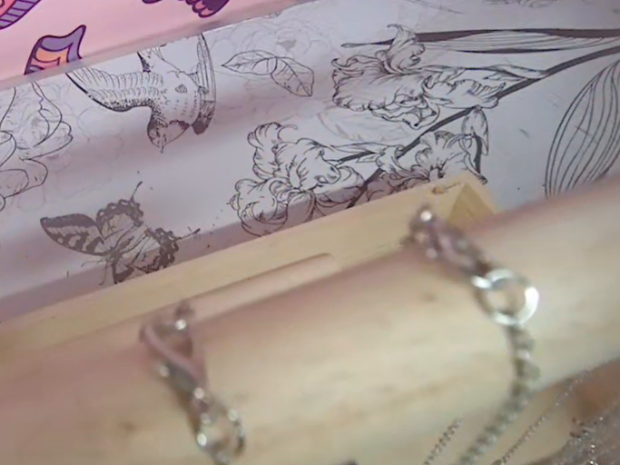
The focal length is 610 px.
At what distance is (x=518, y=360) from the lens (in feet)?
0.266

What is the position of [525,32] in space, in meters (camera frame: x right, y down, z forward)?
(0.150, -0.141, 0.508)

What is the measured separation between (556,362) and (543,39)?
46.8 centimetres

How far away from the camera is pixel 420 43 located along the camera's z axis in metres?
0.487

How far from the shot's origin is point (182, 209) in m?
0.374

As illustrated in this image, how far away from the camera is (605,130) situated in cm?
46.2

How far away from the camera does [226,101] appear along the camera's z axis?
427mm

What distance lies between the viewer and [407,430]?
78 mm

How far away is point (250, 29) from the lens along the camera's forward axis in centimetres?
47.2

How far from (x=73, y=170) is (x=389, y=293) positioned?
33.7 cm

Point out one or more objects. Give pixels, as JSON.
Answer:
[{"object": "round crossbar", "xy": [344, 323]}]

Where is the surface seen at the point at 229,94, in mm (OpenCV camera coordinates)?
(-56, -90, 432)

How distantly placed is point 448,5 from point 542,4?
0.223 ft

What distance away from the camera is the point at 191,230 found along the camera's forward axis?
0.366 meters

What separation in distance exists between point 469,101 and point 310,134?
0.111 meters
